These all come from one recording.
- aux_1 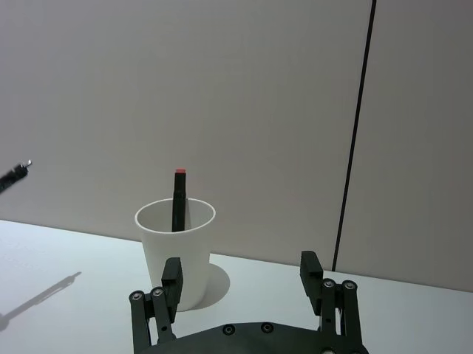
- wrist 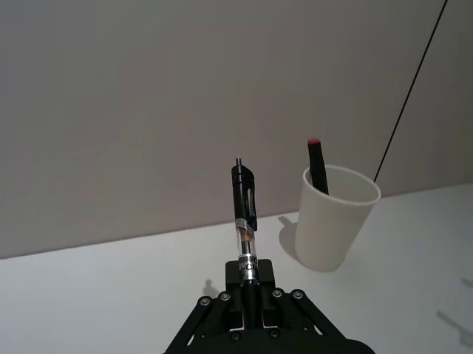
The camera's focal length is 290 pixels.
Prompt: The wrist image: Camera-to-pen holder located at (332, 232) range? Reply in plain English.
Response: It's 317 millimetres away.

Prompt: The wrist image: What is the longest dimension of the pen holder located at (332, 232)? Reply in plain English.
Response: I'd say 128 millimetres.

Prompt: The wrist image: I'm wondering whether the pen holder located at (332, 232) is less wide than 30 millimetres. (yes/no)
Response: No.

